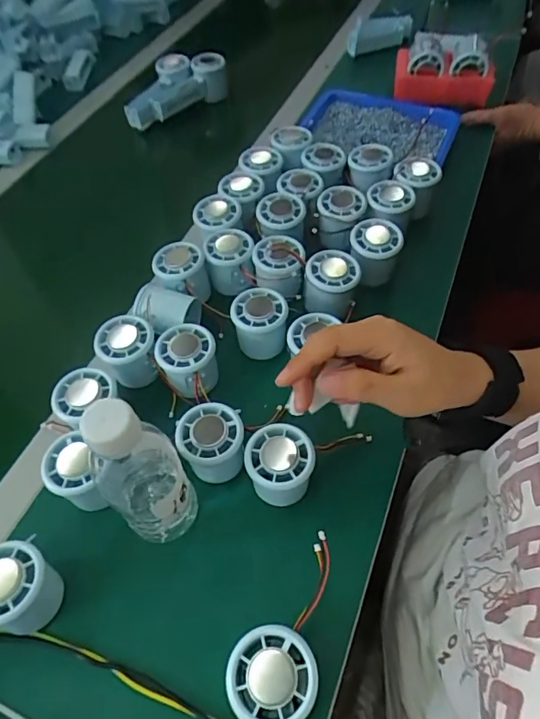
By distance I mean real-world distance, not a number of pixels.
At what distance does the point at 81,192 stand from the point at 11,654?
0.924m

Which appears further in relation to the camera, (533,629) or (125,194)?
(125,194)

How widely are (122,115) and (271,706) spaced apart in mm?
818

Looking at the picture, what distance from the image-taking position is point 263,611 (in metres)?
0.388

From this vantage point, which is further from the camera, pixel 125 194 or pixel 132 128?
pixel 125 194

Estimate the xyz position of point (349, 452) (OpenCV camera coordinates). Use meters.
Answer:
(0.074, 0.087, 0.442)

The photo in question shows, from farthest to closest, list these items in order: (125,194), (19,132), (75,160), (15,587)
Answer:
(125,194), (75,160), (19,132), (15,587)

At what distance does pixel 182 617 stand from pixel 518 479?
0.270m

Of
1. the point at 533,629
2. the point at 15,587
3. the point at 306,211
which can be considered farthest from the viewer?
the point at 306,211

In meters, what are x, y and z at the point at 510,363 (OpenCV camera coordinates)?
(0.175, 0.003, 0.347)

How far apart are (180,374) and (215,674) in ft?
0.800

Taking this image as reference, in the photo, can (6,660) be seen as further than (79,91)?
No

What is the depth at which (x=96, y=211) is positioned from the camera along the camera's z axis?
1.117 m

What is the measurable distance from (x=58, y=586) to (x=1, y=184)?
0.680 meters

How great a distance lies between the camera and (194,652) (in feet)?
1.197

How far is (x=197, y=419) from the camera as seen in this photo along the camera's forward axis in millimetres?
413

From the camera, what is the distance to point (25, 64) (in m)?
0.927

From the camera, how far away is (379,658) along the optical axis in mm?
495

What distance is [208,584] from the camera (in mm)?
387

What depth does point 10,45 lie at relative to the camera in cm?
89.7

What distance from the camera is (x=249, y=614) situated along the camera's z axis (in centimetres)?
38.5

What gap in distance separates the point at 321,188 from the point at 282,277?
0.485 feet

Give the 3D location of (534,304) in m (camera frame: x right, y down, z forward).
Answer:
(0.485, -0.101, 0.876)
